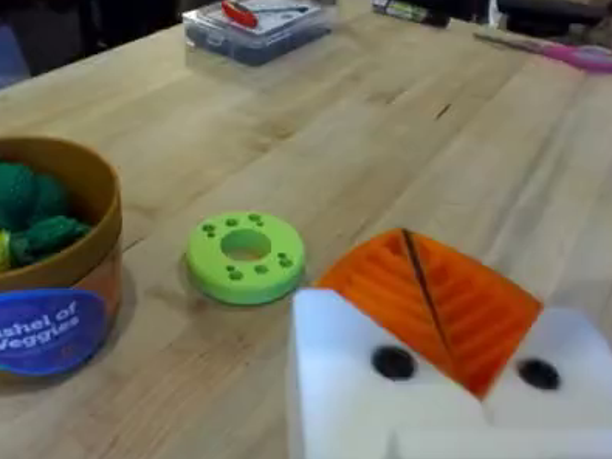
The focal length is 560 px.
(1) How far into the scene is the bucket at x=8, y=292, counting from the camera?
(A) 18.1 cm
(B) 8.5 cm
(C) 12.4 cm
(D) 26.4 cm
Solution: D
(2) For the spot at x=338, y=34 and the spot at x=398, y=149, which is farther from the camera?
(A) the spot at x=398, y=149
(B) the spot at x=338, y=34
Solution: B
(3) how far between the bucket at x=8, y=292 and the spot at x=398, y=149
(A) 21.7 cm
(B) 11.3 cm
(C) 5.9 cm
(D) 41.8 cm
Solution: D
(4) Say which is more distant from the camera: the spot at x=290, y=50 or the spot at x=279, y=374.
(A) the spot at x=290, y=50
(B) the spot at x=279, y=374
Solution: A
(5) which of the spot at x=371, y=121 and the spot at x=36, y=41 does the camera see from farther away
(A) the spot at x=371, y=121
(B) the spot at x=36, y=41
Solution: B
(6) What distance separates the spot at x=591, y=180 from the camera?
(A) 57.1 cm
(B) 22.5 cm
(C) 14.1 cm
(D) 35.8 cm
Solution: A
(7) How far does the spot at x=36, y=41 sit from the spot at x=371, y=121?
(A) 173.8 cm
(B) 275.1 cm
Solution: B
